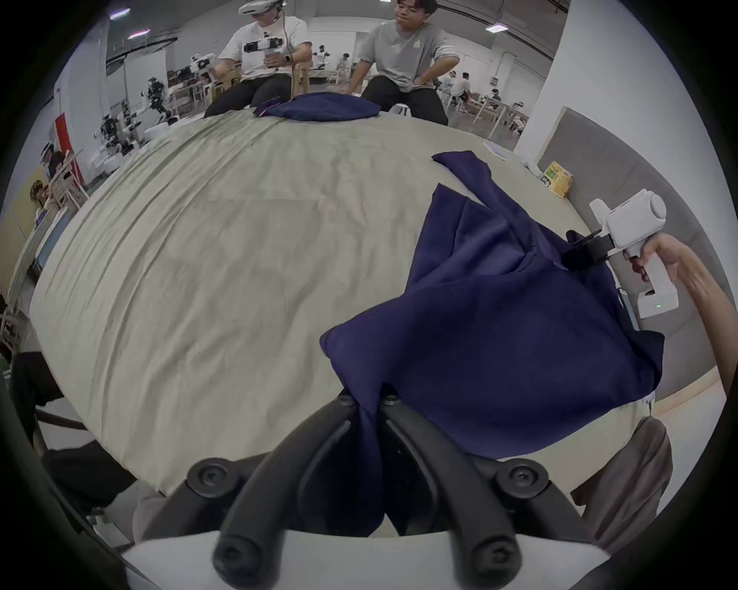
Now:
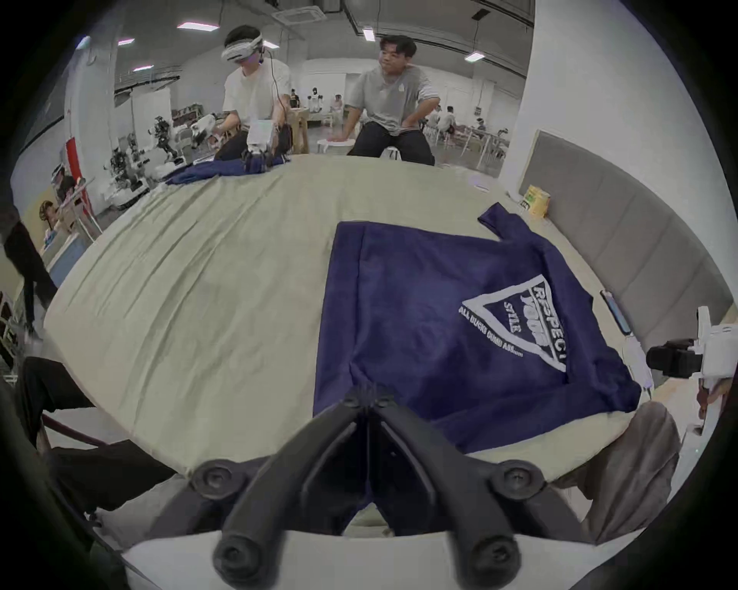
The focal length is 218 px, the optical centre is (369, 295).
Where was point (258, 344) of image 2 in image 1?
[219, 338]
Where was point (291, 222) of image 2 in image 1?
[274, 177]
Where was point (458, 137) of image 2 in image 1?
[471, 104]
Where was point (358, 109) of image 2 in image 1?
[367, 63]
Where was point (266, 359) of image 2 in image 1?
[228, 359]
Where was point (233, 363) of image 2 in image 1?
[191, 362]
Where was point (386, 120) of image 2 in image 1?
[397, 75]
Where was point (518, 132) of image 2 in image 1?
[540, 106]
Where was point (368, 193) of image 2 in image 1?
[372, 146]
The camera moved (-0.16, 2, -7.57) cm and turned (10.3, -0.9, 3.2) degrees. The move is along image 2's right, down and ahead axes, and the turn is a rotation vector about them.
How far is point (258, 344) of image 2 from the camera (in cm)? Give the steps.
In image 1: (219, 338)
Lens distortion: too large to triangulate
Estimated depth ~ 24.3 cm
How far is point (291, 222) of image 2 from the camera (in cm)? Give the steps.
In image 1: (274, 177)
Lens distortion: too large to triangulate
Estimated depth ~ 42.4 cm
